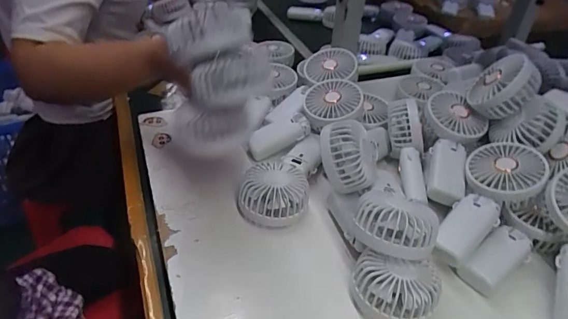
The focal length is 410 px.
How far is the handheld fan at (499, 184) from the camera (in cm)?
48.0
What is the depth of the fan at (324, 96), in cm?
60.4
